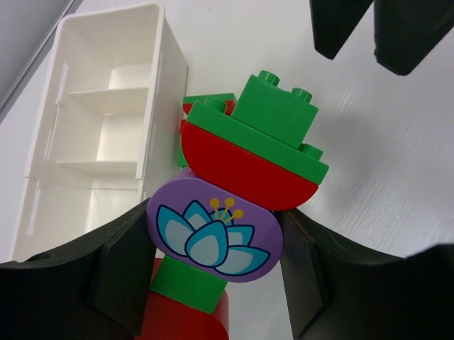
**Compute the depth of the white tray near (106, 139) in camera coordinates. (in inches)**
About 15.2 in.

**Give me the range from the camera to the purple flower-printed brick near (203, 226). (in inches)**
About 4.8 in.

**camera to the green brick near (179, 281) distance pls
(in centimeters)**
About 13.0 cm.

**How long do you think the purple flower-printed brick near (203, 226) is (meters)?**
About 0.062 m.

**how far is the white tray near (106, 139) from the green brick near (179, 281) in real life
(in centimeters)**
About 31.2 cm.

